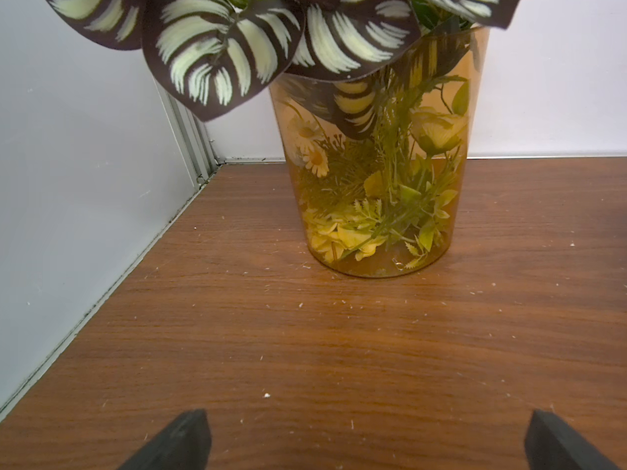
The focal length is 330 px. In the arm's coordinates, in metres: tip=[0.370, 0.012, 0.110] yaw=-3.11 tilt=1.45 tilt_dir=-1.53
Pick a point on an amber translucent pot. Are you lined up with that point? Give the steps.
Amber translucent pot: at (374, 134)
Spot straight below the gripper: below the image
Gap right in the image ≈ 0.011 m
Gap up in the image ≈ 0.163 m
Image right, in the arm's axes = (cos(yaw), sin(yaw)) = (cos(-3.11), sin(-3.11)) = (-1.000, -0.032)
Image up, in the arm's axes = (-sin(yaw), cos(yaw)) = (0.032, -1.000)
Move = gap right · image right + gap up · image up = 0.011 · (-1.000, -0.032) + 0.163 · (0.032, -1.000) = (-0.006, -0.163) m
Goal = tip + move = (0.370, 0.012) + (-0.006, -0.163) = (0.364, -0.151) m
Distance to move = √((-0.006)² + (-0.163)²) = 0.163 m
Lined up (within 0.02 m)? 0.163 ≥ 0.02, so no
